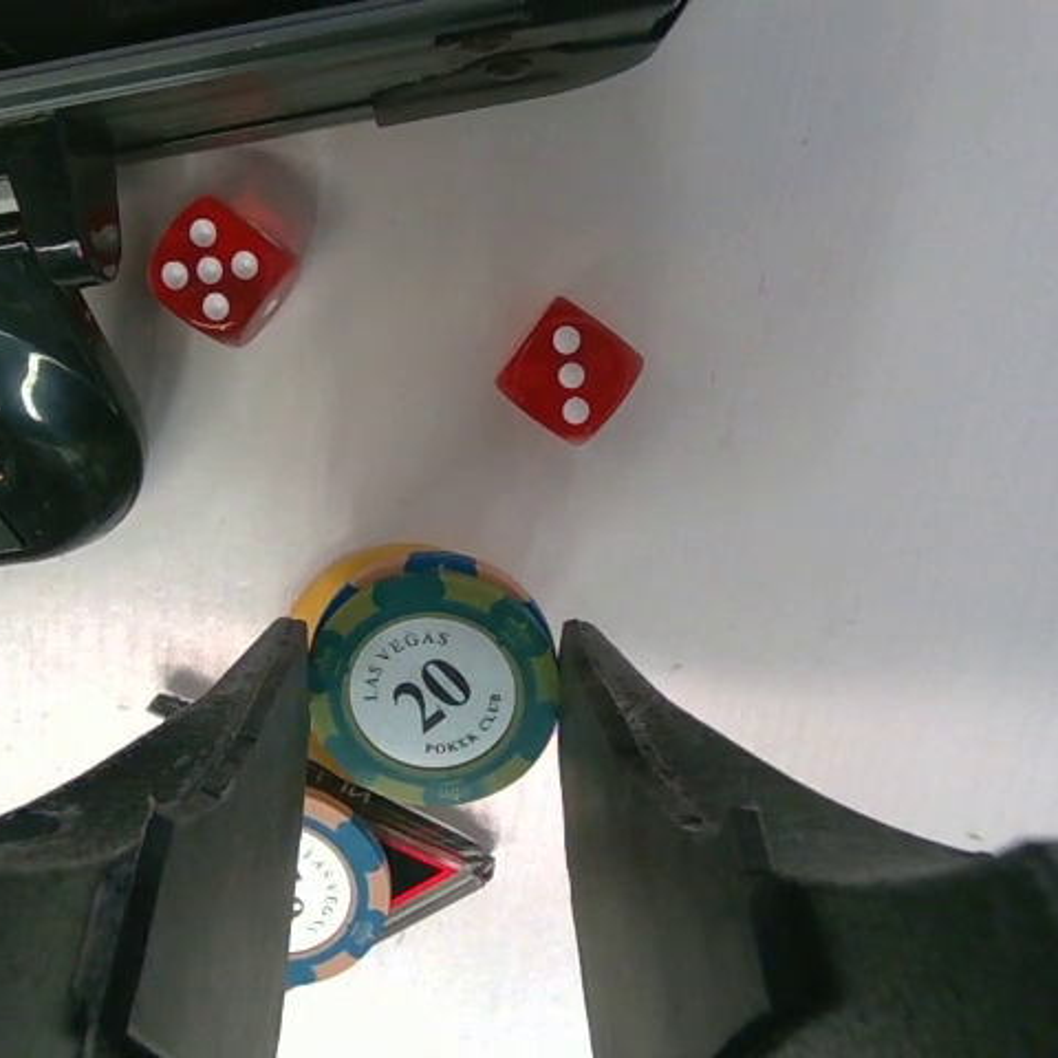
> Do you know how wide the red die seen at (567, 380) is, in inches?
0.7 inches
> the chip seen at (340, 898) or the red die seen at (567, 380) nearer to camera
the red die
